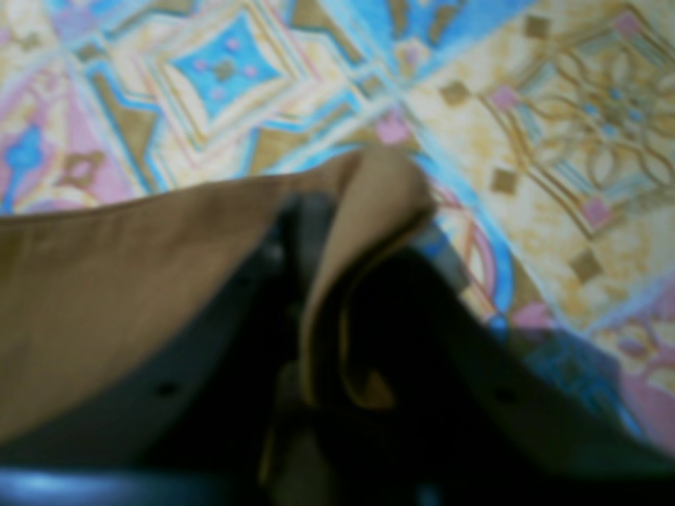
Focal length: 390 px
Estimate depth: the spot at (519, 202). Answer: about 4.8 in
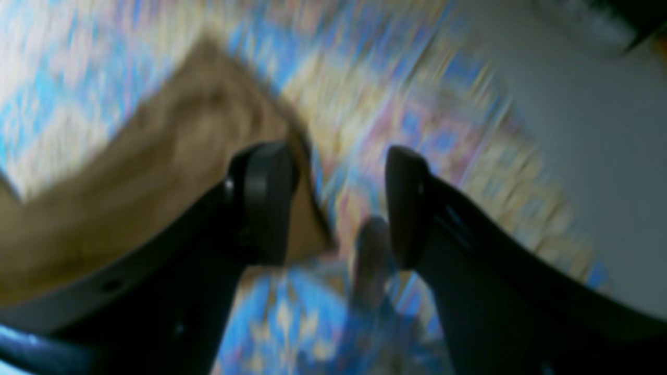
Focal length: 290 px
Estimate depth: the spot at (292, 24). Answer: about 11.6 in
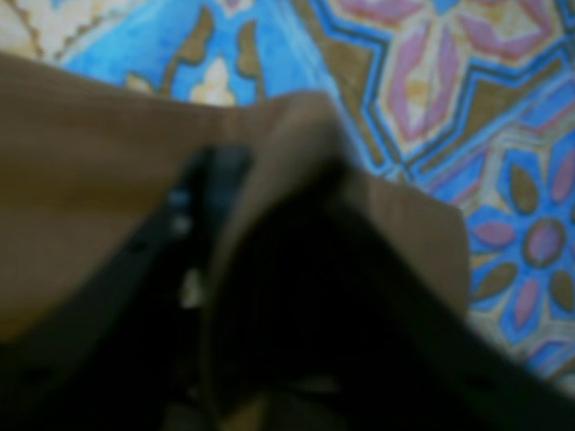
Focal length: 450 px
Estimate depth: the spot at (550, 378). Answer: about 7.0 in
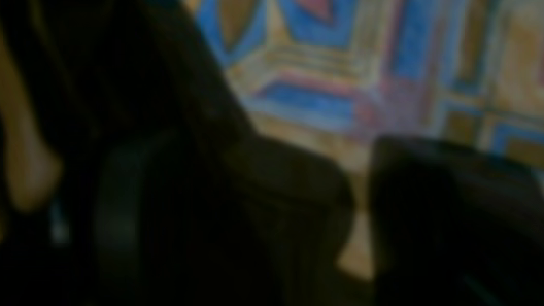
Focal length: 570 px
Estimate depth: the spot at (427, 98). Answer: about 4.2 in
